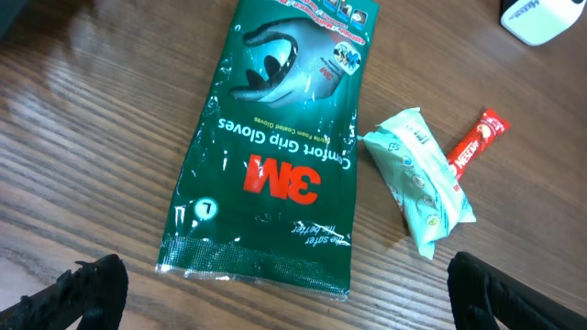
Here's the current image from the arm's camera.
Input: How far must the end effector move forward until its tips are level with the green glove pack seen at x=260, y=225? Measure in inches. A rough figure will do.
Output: 4 in
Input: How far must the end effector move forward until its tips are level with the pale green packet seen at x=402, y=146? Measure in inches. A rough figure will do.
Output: 7 in
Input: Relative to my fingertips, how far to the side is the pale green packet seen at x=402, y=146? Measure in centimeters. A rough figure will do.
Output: right: 9 cm
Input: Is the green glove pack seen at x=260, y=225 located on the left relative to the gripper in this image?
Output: yes
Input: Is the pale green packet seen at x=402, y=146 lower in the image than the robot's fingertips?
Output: no
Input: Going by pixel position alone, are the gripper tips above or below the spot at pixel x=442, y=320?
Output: above
